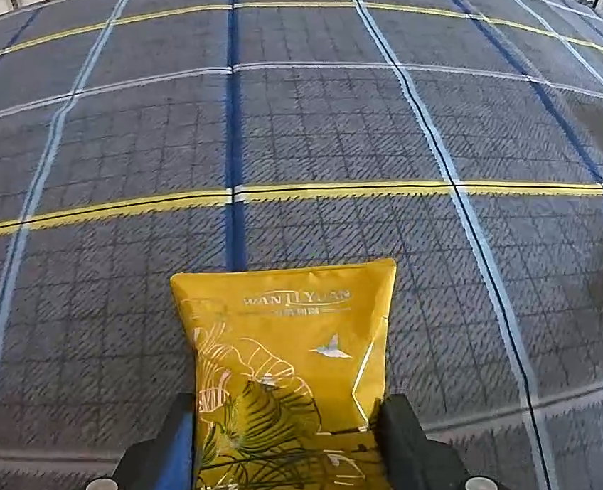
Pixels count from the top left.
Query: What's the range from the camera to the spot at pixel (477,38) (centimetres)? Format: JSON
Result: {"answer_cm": 31.3}
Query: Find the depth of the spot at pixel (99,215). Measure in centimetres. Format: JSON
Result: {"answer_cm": 18.3}
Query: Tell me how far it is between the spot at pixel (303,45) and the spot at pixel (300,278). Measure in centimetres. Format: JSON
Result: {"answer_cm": 20.6}
